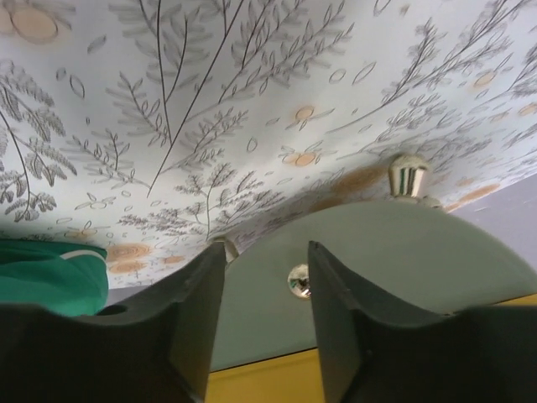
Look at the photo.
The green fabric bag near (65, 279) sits 18 cm from the camera.
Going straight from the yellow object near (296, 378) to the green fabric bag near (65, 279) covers 14 cm.
